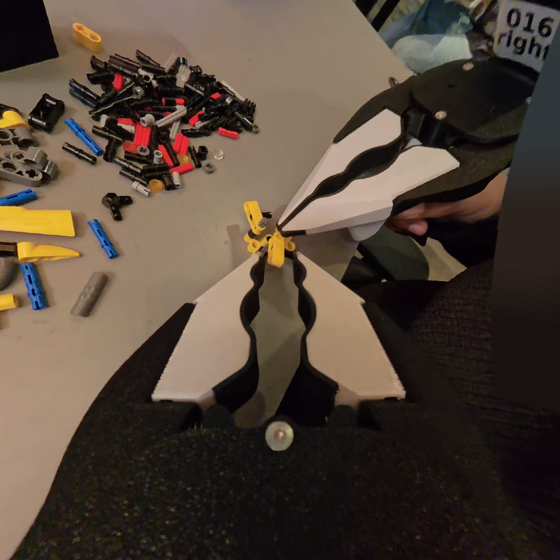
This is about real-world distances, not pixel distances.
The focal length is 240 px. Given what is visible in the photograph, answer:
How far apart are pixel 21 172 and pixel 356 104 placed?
0.343 m

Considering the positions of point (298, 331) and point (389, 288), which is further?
point (389, 288)

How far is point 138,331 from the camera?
139 millimetres

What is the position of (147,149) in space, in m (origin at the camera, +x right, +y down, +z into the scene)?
(-0.089, -0.088, 0.165)

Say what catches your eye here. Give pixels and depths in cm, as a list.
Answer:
- small yellow beam assembly (258, 228): 16.9 cm
- grey connector (89, 293): 12.8 cm
- grey table (179, 288): 15.5 cm

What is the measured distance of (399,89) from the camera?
15.8 centimetres

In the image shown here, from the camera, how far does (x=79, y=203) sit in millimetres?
142

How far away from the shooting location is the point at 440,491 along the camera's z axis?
44 millimetres

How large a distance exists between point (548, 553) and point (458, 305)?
4.46 inches

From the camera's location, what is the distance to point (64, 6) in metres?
0.168

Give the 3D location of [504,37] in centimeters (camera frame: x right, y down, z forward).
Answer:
(12.3, -13.3, 13.3)

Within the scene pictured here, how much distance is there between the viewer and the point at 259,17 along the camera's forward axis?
26.6cm

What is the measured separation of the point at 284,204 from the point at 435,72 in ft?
0.421

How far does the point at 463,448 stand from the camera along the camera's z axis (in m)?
0.053

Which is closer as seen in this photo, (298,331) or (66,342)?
(66,342)

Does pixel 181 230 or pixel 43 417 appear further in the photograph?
pixel 181 230

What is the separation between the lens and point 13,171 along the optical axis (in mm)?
128

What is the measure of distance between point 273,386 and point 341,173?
144mm
